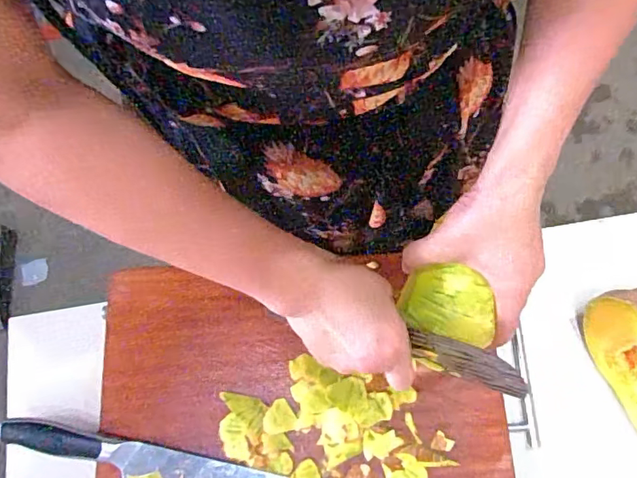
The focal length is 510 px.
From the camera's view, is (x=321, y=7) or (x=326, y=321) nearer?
(x=321, y=7)

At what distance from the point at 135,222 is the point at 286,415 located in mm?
252

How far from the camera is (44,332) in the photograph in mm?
570

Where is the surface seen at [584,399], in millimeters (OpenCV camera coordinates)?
(297, 180, 549)

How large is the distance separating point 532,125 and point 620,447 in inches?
15.20

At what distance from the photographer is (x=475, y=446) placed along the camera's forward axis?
0.467 meters

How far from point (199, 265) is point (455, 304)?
0.199 meters

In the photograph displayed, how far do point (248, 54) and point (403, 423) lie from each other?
1.248ft

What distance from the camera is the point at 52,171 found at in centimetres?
28.8

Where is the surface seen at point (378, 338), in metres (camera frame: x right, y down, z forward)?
(0.044, 0.075, 0.368)

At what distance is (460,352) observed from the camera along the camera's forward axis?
1.276 feet

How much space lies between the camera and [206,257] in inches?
13.65

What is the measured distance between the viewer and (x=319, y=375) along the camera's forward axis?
0.489 meters

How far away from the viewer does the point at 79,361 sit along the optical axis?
1.913 feet

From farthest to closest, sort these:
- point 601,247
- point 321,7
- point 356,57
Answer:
point 601,247, point 356,57, point 321,7

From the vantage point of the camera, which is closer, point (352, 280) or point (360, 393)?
point (352, 280)

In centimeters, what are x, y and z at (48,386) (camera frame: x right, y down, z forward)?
(-29.7, 16.4, 55.3)

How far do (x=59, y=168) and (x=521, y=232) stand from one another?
0.999 feet

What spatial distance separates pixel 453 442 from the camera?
46.2 centimetres

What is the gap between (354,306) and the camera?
36.9 cm

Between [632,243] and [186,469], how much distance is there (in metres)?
0.542

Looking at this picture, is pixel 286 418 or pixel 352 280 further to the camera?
pixel 286 418

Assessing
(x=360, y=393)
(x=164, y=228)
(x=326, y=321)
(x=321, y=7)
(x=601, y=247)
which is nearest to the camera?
(x=321, y=7)
